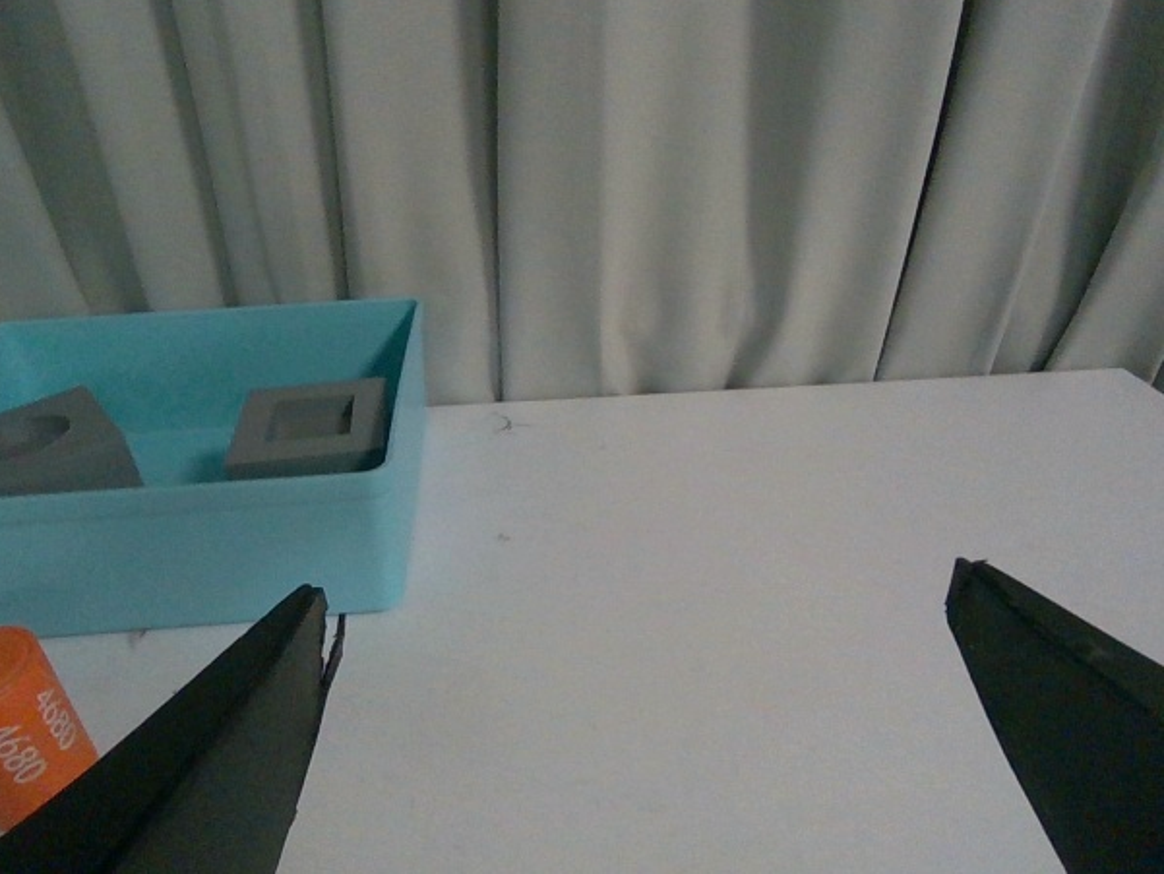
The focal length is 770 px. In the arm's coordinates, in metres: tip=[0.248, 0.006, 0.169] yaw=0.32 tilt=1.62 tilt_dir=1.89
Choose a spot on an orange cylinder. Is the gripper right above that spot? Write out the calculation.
Orange cylinder: at (4, 727)
Spot straight below the gripper: below the picture
Offset right in the picture ≈ -0.233 m
Offset up in the picture ≈ 0.134 m
Picture right, in the arm's axes = (cos(yaw), sin(yaw)) = (cos(0.32), sin(0.32)) = (0.949, 0.315)
Picture up, in the arm's axes = (-sin(yaw), cos(yaw)) = (-0.315, 0.949)
Move = offset right × picture right + offset up × picture up = -0.233 × (0.949, 0.315) + 0.134 × (-0.315, 0.949) = (-0.263, 0.054) m
Target = tip + move = (0.248, 0.006) + (-0.263, 0.054) = (-0.015, 0.060) m
Length of the move = √((-0.263)² + 0.054²) = 0.268 m
Lined up (within 0.02 m)? 0.268 ≥ 0.02, so no
